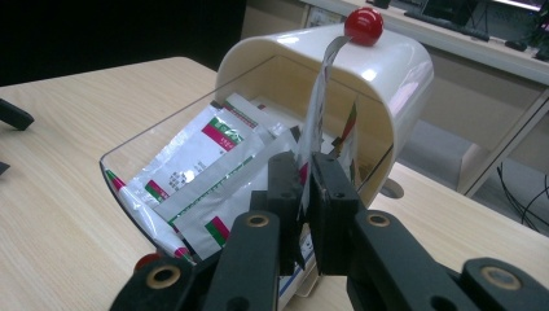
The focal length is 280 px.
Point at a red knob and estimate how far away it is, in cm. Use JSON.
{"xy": [363, 26], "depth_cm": 18.4}
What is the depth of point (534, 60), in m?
1.11
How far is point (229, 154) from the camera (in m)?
0.15
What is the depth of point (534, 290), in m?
0.05
